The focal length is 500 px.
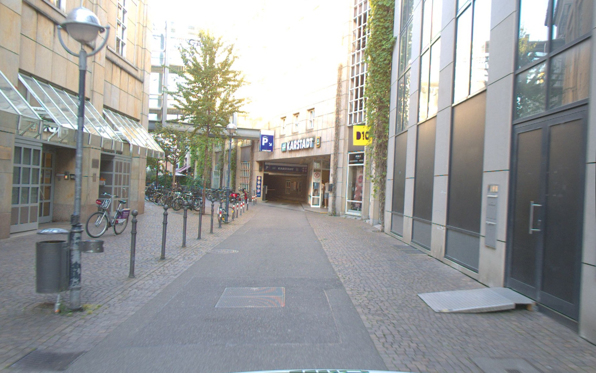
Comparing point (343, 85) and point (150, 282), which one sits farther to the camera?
point (343, 85)

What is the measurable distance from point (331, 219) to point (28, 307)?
18.1 m

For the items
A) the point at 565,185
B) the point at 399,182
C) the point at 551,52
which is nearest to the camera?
the point at 565,185

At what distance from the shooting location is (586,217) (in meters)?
5.45

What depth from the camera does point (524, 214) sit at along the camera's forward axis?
697cm

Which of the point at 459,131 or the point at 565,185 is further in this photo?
the point at 459,131

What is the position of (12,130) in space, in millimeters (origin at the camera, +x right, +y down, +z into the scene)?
(-6752, -1178, 11658)

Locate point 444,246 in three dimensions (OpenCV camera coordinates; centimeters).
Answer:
(297, 125, 1046)

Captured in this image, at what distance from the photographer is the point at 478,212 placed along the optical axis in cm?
880

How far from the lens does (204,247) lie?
12.5 m

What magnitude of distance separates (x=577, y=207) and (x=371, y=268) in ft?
14.4

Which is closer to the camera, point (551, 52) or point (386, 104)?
point (551, 52)

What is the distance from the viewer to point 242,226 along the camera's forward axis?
1972cm

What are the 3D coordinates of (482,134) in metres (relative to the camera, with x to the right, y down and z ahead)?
(3.13, -0.81, 8.72)

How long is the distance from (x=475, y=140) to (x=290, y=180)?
128 feet

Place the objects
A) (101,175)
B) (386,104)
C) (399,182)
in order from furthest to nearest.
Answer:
(101,175), (386,104), (399,182)

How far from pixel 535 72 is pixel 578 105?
5.19 feet

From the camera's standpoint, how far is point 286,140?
3481cm

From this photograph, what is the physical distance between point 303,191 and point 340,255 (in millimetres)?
33302

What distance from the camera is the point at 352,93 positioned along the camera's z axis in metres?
26.9

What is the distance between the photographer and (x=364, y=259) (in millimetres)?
10514

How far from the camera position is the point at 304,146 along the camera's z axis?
103 feet

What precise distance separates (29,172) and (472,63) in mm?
11461
